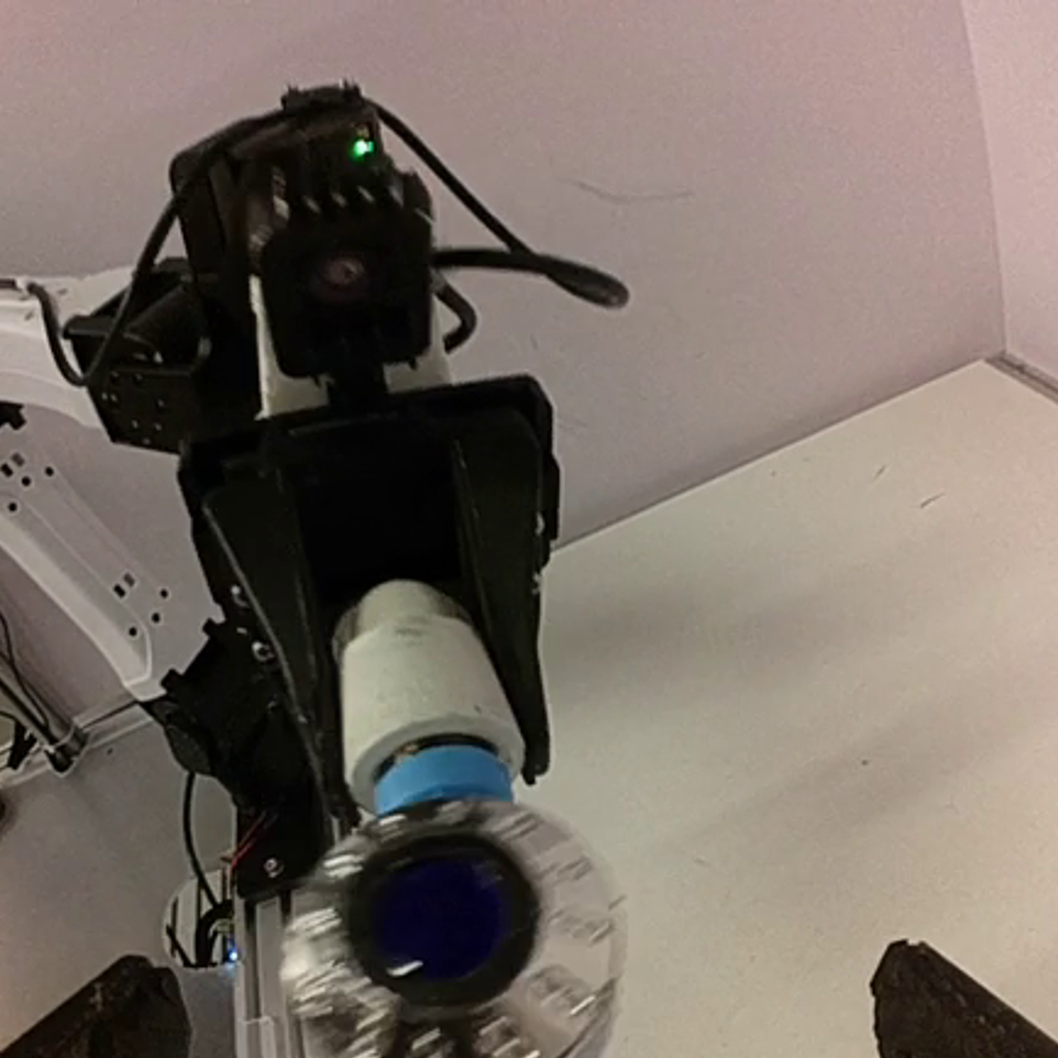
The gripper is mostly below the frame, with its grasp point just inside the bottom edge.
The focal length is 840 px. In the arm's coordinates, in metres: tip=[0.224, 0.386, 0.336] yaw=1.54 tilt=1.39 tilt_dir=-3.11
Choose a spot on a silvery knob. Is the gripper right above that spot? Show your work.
Silvery knob: pixel (455, 954)
Where the gripper would land: (541, 1009)
Gap right in the picture ≈ -0.004 m
Gap up in the picture ≈ 0.000 m
Picture right, in the arm's axes = (cos(yaw), sin(yaw)) = (cos(1.54), sin(1.54)) = (0.031, 1.000)
Picture up, in the arm's axes = (-sin(yaw), cos(yaw)) = (-1.000, 0.031)
Move = gap right × picture right + gap up × picture up = -0.004 × (0.031, 1.000) + 0.000 × (-1.000, 0.031) = (0.000, -0.004) m
New position = tip + move = (0.224, 0.386) + (0.000, -0.004) = (0.224, 0.382) m
Distance to move = √(0.000² + (-0.004)²) = 0.004 m
Lined up (within 0.02 m)? 0.004 < 0.02, so yes
